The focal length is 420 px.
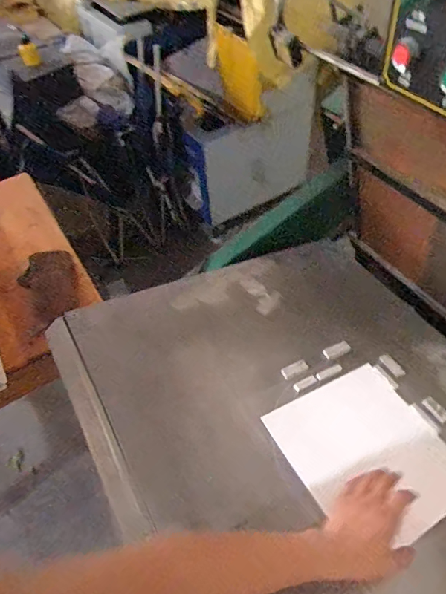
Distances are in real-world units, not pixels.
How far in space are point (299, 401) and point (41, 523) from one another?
4.495 ft

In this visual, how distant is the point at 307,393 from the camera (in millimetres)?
752

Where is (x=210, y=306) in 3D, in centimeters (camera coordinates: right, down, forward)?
(-2.7, 2.0, 92.0)

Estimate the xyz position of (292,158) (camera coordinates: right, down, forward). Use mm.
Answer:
(345, -687, 2075)

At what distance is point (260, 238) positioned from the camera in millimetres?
1062

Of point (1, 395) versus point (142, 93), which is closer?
point (1, 395)

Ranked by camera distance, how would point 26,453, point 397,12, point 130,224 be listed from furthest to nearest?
point 130,224
point 26,453
point 397,12

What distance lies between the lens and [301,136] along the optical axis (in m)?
2.00

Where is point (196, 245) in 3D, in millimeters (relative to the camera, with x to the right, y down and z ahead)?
(-142, -277, 2247)

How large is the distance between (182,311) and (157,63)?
1220mm

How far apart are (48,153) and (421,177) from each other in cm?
156.6

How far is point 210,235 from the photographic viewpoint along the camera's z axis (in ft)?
7.32

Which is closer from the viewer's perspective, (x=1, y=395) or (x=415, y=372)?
(x=415, y=372)

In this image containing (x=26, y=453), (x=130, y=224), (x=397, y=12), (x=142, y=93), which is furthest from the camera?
(x=130, y=224)

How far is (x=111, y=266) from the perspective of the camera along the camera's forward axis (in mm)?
2177

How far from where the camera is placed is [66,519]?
5.280 feet

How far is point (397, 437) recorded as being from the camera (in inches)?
27.85

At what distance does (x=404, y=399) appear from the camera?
2.501 feet

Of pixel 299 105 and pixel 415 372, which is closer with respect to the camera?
pixel 415 372

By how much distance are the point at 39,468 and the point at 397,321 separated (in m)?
1.39

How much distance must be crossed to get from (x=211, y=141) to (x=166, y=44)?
0.70 meters

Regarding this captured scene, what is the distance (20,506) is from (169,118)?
1.63 metres

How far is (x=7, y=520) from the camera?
1538 millimetres
